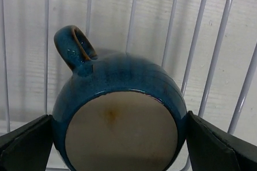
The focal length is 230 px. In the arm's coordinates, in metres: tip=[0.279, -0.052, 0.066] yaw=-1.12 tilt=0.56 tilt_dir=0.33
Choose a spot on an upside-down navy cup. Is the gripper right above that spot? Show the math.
Upside-down navy cup: at (121, 138)
Going straight down, the gripper lands at: (117, 131)
Error right in the picture: about 0.001 m
Error up in the picture: about 0.009 m (measured in the arm's xy plane; from this camera angle, the point appears below the landing spot)
Picture right, in the arm's axes = (cos(yaw), sin(yaw)) = (cos(-1.12), sin(-1.12)) = (0.436, -0.900)
Picture up, in the arm's axes = (-sin(yaw), cos(yaw)) = (0.900, 0.436)
Move = error right * picture right + error up * picture up = 0.001 * (0.436, -0.900) + 0.009 * (0.900, 0.436) = (0.009, 0.003) m
Goal = tip + move = (0.279, -0.052) + (0.009, 0.003) = (0.288, -0.049) m
Length of the move = sqrt(0.009^2 + 0.003^2) = 0.009 m
Lined up (within 0.02 m)? 0.009 < 0.02, so yes
